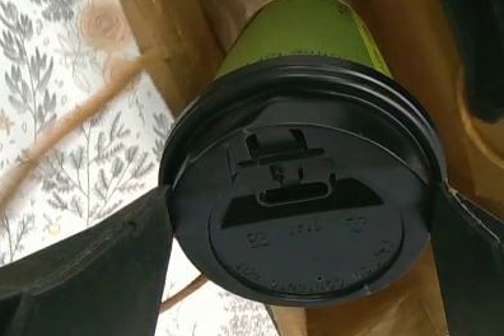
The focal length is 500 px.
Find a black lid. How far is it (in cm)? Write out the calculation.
Position in the image: (303, 166)
Opposite edges: (166, 146), (430, 213)
Size in the image = √((430 - 166)² + (213 - 146)²) = 272 px
Actual size ≈ 7.6 cm
Depth = focal length × actual size / size in the image = 500 × 7.6 / 272 = 14.0 cm
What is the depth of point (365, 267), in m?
0.15
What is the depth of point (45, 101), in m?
0.40
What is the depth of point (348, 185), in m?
0.14
